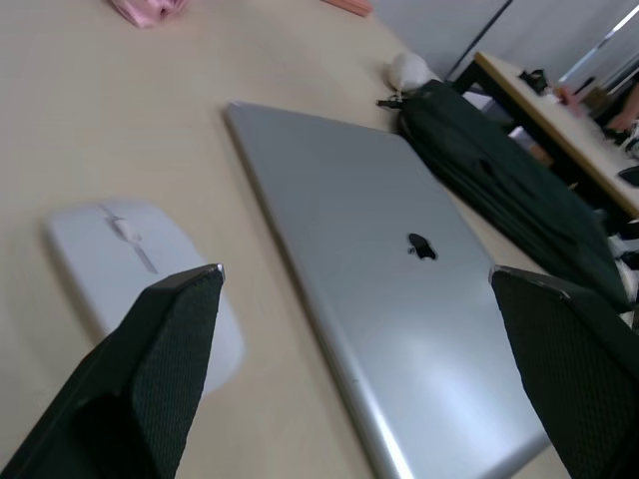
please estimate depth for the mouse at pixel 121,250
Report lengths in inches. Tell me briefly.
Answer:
The distance between the lens and the mouse at pixel 121,250 is 7.3 in.
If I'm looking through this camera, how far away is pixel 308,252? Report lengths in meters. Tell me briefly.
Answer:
In camera coordinates, pixel 308,252 has a depth of 0.251 m.
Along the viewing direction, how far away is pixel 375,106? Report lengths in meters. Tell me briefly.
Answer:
Pixel 375,106 is at a depth of 0.505 m.
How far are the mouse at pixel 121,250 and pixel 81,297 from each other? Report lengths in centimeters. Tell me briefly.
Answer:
As the crow flies, the mouse at pixel 121,250 to pixel 81,297 is 2.9 cm.
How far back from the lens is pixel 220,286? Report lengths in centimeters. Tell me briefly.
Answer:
The estimated depth of pixel 220,286 from the camera is 10.2 cm.
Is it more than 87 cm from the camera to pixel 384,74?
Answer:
no
